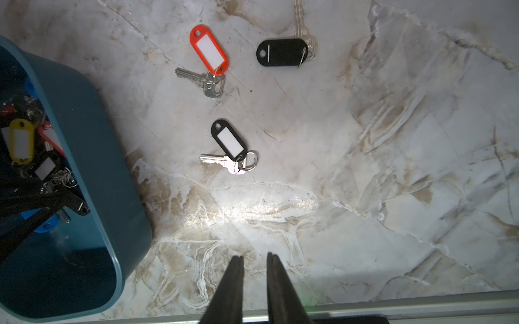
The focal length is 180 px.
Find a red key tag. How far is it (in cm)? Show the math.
Pixel: (204, 43)
Opposite edges: (199, 56), (218, 44)
Span in pixels = sqrt((218 - 199)^2 + (56 - 44)^2) = 22 px
True span: about 2.2 cm
Depth = focal length * true span / span in pixels = 180 * 2.2 / 22 = 18.0 cm
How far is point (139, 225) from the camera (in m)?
0.206
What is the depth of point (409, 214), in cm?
19.7
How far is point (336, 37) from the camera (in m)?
0.171
